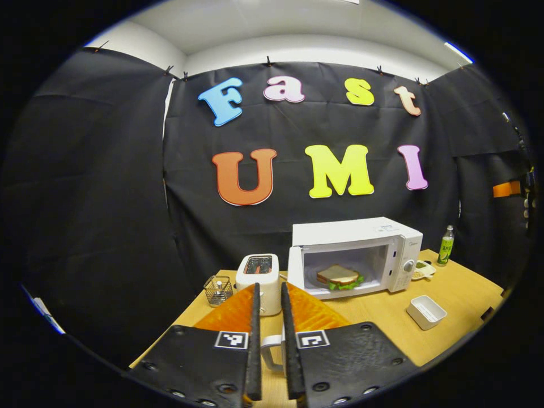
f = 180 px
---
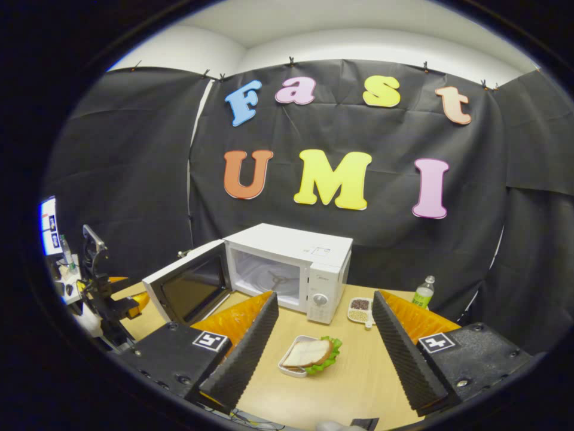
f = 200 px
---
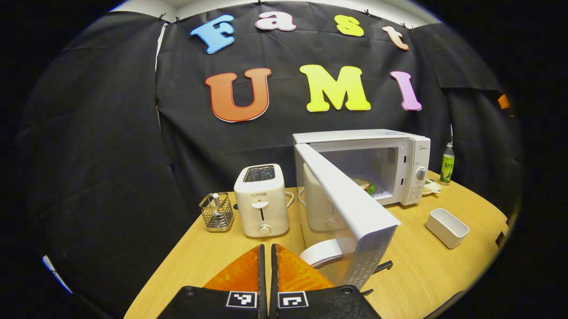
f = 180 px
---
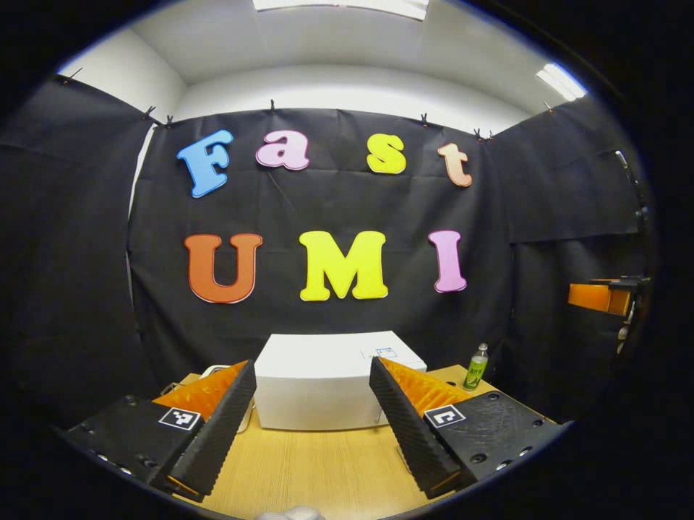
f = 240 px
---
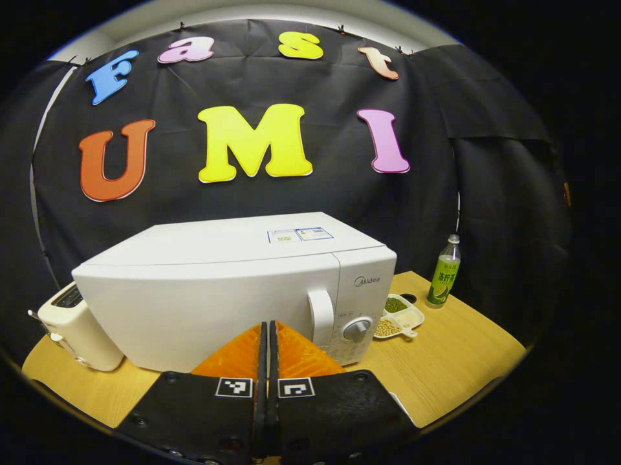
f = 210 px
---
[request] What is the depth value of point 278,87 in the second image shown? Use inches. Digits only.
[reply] 35.2
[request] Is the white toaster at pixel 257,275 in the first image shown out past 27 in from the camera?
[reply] no
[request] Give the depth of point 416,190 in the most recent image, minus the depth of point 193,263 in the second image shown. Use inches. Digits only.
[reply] 6.4
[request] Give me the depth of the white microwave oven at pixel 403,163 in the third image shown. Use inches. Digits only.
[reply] 15.9
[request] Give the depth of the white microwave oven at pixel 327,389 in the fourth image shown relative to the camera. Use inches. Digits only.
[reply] 15.8
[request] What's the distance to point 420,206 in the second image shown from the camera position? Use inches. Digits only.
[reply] 27.5
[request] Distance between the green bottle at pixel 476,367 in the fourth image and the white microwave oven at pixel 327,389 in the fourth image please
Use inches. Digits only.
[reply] 19.0
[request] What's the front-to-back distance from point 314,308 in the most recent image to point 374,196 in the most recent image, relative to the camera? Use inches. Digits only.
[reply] 19.9
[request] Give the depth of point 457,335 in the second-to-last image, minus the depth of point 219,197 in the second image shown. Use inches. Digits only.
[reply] -9.2
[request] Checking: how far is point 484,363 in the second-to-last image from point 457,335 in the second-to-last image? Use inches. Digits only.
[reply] 13.7
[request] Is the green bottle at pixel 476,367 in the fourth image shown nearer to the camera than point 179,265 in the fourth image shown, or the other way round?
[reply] green bottle at pixel 476,367 in the fourth image shown
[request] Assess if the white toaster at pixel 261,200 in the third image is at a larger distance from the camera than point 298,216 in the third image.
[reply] no
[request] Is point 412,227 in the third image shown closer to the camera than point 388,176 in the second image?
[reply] yes
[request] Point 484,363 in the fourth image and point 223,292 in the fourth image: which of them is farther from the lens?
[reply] point 223,292 in the fourth image
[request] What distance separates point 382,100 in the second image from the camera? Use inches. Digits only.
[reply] 27.7
